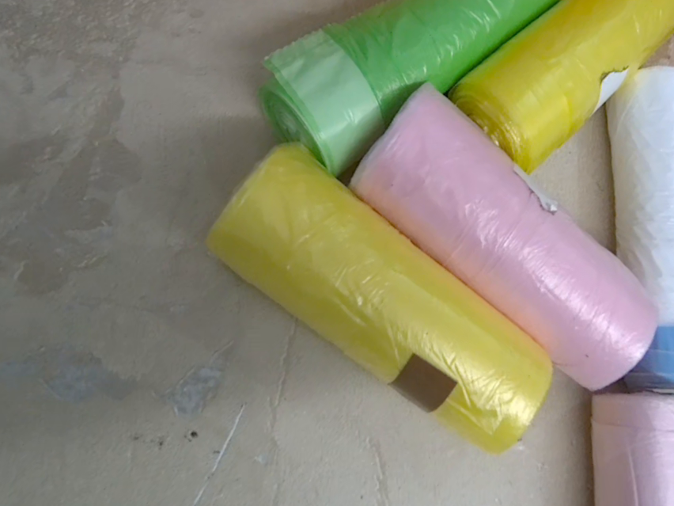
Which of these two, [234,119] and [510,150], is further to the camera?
[234,119]

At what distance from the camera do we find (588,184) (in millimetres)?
250

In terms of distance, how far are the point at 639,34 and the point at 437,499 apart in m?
0.213

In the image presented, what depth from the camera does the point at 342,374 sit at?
0.716ft

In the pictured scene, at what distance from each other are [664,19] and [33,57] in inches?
10.28

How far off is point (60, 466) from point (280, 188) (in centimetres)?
11.1

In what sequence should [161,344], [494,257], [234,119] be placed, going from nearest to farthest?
[494,257]
[161,344]
[234,119]

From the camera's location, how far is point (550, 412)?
224mm

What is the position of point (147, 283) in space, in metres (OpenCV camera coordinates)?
(-0.064, 0.010, 0.217)

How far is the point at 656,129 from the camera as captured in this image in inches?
8.81

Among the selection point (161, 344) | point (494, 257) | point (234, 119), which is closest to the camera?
point (494, 257)

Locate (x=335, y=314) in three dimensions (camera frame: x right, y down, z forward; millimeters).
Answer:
(1, 19, 186)

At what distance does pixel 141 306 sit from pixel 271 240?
60 mm

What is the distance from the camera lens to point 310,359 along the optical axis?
218 millimetres

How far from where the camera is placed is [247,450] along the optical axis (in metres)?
0.209

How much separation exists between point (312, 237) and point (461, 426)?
83mm

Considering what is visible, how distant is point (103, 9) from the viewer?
0.761 feet

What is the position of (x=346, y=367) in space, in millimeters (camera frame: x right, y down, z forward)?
(6, 43, 219)

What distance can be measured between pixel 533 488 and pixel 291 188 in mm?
155

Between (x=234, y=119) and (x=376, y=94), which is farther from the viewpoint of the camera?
(x=234, y=119)

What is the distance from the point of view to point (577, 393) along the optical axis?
22.8 cm

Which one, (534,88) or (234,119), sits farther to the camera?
(234,119)

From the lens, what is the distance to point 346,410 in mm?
216
